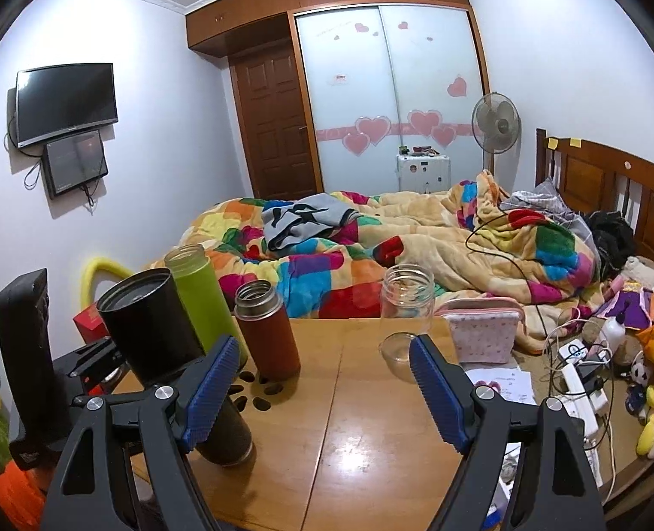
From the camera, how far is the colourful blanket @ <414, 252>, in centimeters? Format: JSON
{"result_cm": 64}
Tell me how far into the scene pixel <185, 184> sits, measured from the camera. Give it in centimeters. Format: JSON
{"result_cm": 190}
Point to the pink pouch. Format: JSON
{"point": [487, 330]}
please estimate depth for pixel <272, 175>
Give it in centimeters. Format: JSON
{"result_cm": 285}
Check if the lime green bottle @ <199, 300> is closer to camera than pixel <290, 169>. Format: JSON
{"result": true}
